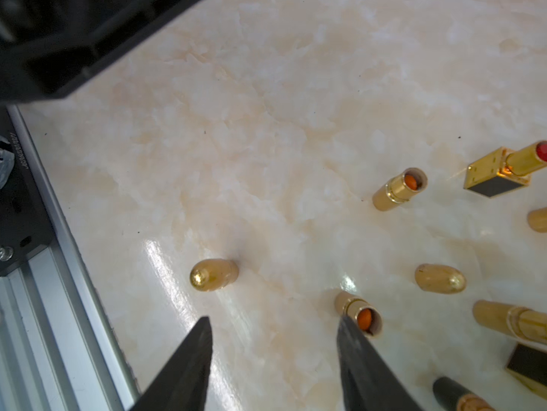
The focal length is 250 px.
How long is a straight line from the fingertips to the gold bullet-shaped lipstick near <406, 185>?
4.9 in
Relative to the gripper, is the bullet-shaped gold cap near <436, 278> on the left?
No
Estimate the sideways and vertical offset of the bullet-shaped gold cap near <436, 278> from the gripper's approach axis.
Right 4.5 in, then down 1.8 in
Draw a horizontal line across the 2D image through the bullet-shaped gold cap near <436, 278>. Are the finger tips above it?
No
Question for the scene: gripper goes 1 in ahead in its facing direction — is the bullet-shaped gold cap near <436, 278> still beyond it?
Yes
